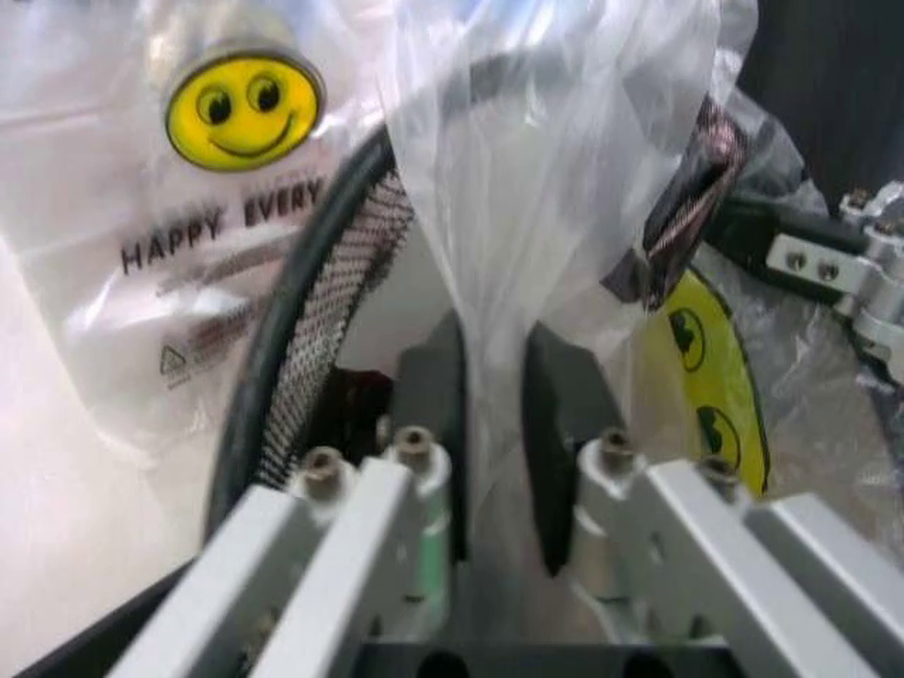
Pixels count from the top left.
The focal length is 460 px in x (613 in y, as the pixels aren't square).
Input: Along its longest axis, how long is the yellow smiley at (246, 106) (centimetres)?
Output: 10.6
